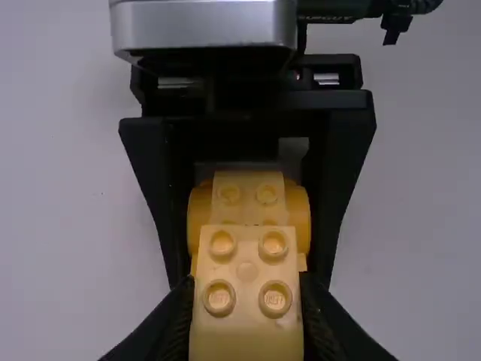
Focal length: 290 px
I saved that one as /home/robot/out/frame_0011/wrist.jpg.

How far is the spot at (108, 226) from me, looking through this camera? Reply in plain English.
16.1cm from the camera.
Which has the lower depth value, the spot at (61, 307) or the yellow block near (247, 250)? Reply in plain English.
The nearer one is the yellow block near (247, 250).
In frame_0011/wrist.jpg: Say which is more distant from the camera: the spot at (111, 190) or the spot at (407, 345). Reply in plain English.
I'd go with the spot at (111, 190).
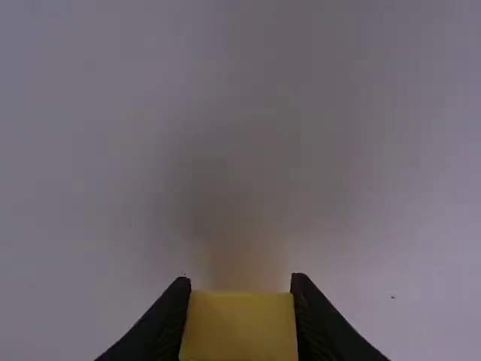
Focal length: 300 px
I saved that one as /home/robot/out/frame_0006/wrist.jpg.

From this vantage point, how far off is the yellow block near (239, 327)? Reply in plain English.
I'd say 8.2cm.
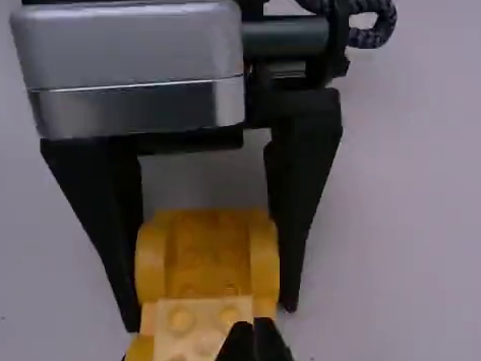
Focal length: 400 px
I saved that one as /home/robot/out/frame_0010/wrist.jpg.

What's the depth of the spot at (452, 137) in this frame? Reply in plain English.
22.6cm, roughly.
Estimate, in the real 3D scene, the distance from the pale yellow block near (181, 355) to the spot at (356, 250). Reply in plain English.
roughly 9.7cm
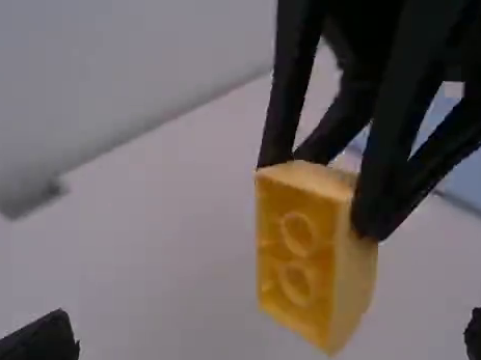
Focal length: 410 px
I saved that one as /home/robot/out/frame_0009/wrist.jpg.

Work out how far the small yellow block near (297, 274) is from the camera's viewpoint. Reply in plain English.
The camera is 11.2cm from the small yellow block near (297, 274).
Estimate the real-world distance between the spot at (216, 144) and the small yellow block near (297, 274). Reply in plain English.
Looks like 46.1cm.
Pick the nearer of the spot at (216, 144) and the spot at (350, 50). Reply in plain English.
The spot at (350, 50) is closer to the camera.
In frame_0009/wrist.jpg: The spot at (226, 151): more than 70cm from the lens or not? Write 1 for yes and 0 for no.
0
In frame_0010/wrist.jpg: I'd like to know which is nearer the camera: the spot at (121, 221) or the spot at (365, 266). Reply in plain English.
It looks like the spot at (121, 221) is nearer.
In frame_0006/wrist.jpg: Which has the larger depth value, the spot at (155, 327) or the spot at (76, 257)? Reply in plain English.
The spot at (76, 257) is the farther one.
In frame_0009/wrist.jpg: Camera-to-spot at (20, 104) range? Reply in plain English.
It's 43.2cm away.
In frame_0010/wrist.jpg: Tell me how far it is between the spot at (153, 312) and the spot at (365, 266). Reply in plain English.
They're about 9.8cm apart.
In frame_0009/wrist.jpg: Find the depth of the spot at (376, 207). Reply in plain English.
Depth: 9.8cm.
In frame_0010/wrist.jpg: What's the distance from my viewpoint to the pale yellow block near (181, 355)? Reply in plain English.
13.2cm from the camera.
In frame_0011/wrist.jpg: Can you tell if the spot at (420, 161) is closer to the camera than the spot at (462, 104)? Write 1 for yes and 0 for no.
1
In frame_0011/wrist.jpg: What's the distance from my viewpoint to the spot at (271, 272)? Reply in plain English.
The depth is 8.9cm.
